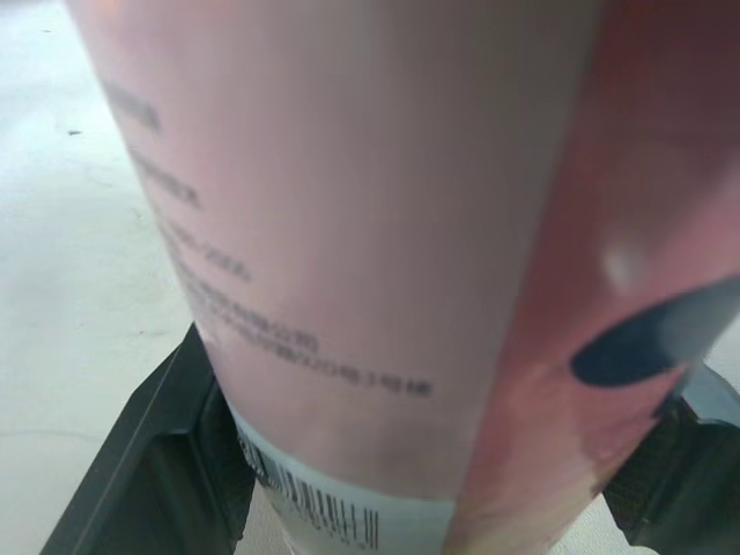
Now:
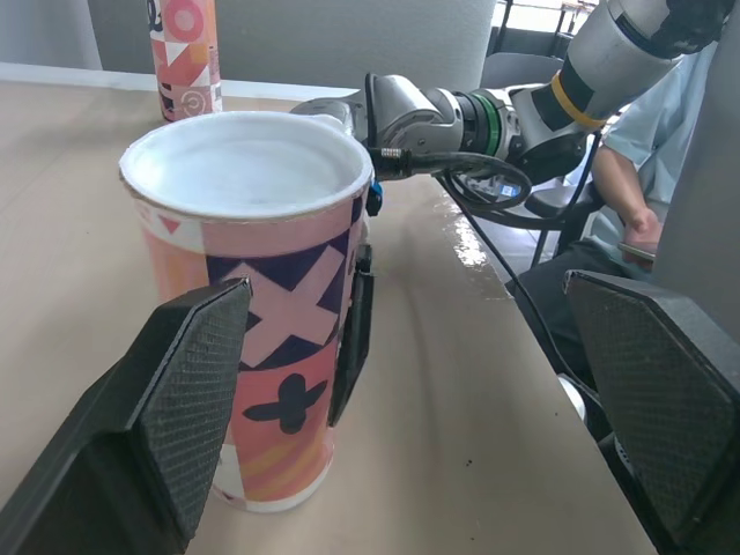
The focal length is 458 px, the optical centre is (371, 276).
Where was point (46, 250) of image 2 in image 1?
out of view
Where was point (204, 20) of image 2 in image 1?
out of view
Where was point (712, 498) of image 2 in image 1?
on the gripper
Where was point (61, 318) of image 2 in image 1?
out of view
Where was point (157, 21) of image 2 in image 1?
out of view
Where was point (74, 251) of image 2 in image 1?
out of view
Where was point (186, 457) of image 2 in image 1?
on the gripper
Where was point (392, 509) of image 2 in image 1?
out of view
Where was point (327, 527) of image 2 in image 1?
out of view
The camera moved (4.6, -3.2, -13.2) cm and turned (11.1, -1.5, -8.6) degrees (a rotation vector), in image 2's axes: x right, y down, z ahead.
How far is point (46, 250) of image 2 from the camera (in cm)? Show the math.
Match in image 1: out of view, so can't triangulate
Depth by eye ~ 31.3 cm
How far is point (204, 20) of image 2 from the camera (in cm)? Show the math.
Match in image 1: out of view, so can't triangulate
Depth by eye ~ 44.8 cm
